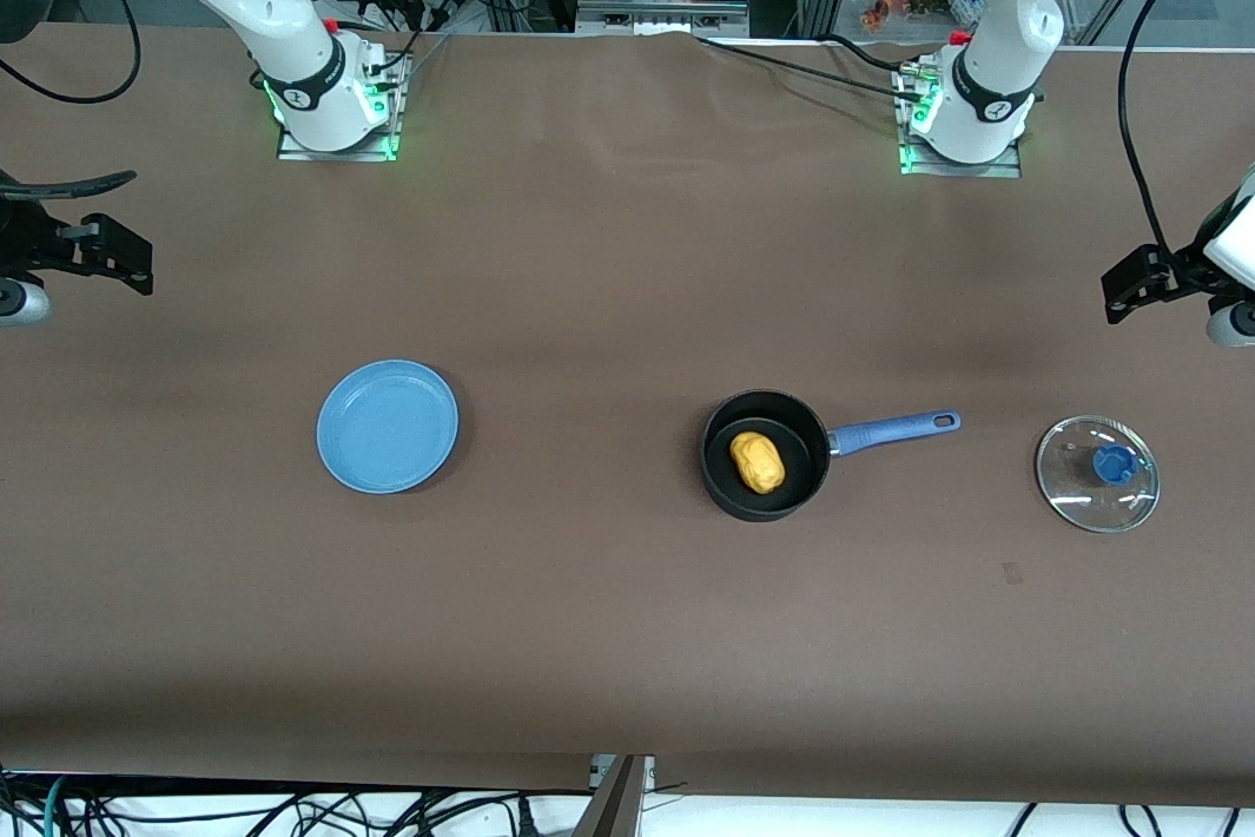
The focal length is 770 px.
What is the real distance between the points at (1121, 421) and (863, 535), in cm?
41.9
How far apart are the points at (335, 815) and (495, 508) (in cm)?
42.2
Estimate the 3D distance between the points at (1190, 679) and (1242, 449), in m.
0.345
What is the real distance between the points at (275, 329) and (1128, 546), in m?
1.263
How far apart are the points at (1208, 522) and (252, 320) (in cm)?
140.8
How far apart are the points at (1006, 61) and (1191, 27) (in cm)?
188.2
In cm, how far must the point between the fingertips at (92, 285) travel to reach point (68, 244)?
10.3
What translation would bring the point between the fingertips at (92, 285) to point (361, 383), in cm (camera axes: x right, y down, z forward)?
7.9, 6.3, 43.5
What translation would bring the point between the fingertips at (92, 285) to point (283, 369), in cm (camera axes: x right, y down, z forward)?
-4.4, 4.1, 45.5
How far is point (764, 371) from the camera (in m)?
1.137
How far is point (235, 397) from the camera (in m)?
1.119
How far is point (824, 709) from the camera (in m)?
0.986
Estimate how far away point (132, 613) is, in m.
1.022
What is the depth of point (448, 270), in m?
1.189
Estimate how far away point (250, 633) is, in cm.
101.4
